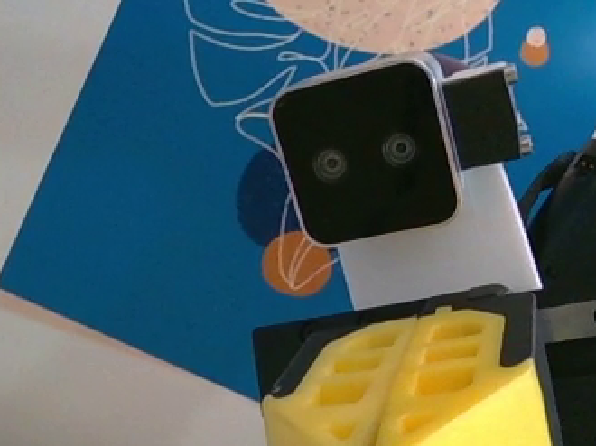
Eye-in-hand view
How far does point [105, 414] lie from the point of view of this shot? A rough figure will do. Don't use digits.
six hundred sixty-four millimetres
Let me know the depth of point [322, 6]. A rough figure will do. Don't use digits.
six hundred twelve millimetres
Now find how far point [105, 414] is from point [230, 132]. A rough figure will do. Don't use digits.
two hundred eighty-two millimetres
